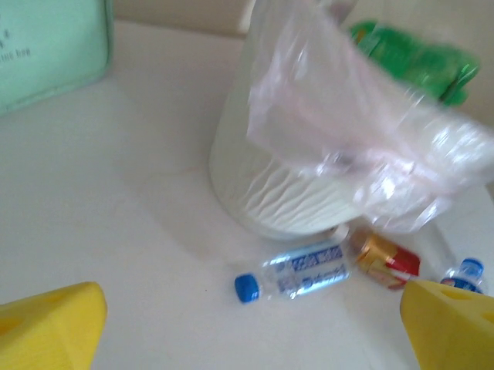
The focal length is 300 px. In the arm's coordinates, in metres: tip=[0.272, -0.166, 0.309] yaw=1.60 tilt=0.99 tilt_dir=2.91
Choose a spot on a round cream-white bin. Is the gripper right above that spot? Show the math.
Round cream-white bin: pixel (279, 203)
Going straight down, the gripper lands at: (159, 333)
Offset right in the picture ≈ 0.094 m
Offset up in the picture ≈ 0.118 m
Picture right, in the arm's axes = (cos(yaw), sin(yaw)) = (cos(1.60), sin(1.60)) = (-0.029, 1.000)
Picture up, in the arm's axes = (-sin(yaw), cos(yaw)) = (-1.000, -0.029)
Move = offset right · picture right + offset up · picture up = 0.094 · (-0.029, 1.000) + 0.118 · (-1.000, -0.029) = (-0.121, 0.091) m
Target = tip + move = (0.272, -0.166) + (-0.121, 0.091) = (0.151, -0.075) m
Distance to move = √((-0.121)² + 0.091²) = 0.151 m
Lined up (within 0.02 m)? 0.151 ≥ 0.02, so no
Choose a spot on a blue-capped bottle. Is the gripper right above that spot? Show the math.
Blue-capped bottle: pixel (297, 273)
Going straight down, the gripper lands at: (159, 333)
Offset right in the picture ≈ 0.146 m
Offset up in the picture ≈ 0.064 m
Picture right, in the arm's axes = (cos(yaw), sin(yaw)) = (cos(1.60), sin(1.60)) = (-0.029, 1.000)
Picture up, in the arm's axes = (-sin(yaw), cos(yaw)) = (-1.000, -0.029)
Move = offset right · picture right + offset up · picture up = 0.146 · (-0.029, 1.000) + 0.064 · (-1.000, -0.029) = (-0.068, 0.144) m
Target = tip + move = (0.272, -0.166) + (-0.068, 0.144) = (0.204, -0.022) m
Distance to move = √((-0.068)² + 0.144²) = 0.159 m
Lined up (within 0.02 m)? 0.159 ≥ 0.02, so no
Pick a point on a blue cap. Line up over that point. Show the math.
Blue cap: pixel (245, 284)
Going straight down, the gripper lands at: (159, 333)
Offset right in the picture ≈ 0.086 m
Offset up in the picture ≈ 0.049 m
Picture right, in the arm's axes = (cos(yaw), sin(yaw)) = (cos(1.60), sin(1.60)) = (-0.029, 1.000)
Picture up, in the arm's axes = (-sin(yaw), cos(yaw)) = (-1.000, -0.029)
Move = offset right · picture right + offset up · picture up = 0.086 · (-0.029, 1.000) + 0.049 · (-1.000, -0.029) = (-0.051, 0.085) m
Target = tip + move = (0.272, -0.166) + (-0.051, 0.085) = (0.221, -0.081) m
Distance to move = √((-0.051)² + 0.085²) = 0.099 m
Lined up before the move (within 0.02 m)? 0.099 ≥ 0.02, so no
